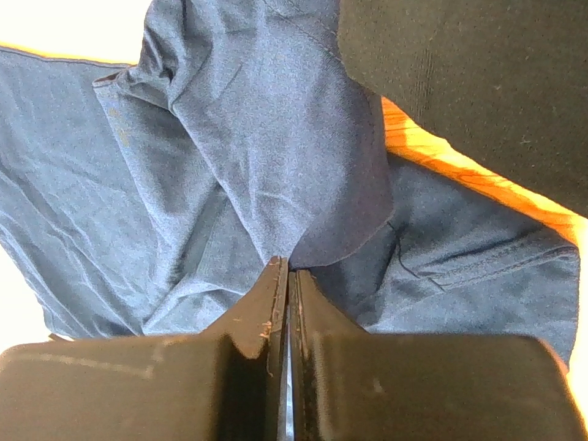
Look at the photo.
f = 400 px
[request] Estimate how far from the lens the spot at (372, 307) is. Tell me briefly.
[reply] Roughly 8.7 inches.
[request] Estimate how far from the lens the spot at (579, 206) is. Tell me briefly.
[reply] Roughly 3.9 inches.
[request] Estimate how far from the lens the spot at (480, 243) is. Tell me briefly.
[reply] Roughly 7.0 inches.
